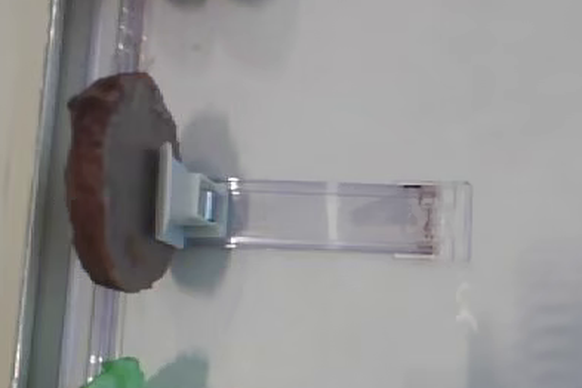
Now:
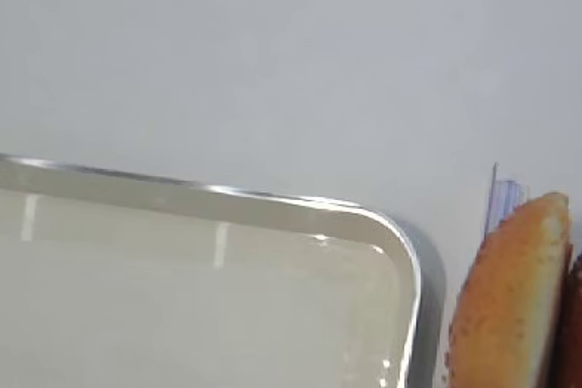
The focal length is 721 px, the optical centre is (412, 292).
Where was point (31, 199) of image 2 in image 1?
out of view
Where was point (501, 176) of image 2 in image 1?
out of view
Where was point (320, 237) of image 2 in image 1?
out of view
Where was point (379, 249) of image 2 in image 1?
out of view
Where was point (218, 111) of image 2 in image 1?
out of view
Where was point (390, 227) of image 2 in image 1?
out of view
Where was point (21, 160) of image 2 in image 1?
out of view
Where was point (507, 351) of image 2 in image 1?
out of view
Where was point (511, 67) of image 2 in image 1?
out of view
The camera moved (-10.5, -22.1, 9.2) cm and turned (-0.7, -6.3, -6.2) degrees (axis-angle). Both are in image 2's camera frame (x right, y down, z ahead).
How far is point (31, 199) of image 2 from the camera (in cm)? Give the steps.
Match in image 1: out of view, so can't triangulate
Depth by eye ≈ 30.8 cm
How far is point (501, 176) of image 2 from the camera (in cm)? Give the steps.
Match in image 1: out of view, so can't triangulate
Depth by eye ≈ 29.2 cm
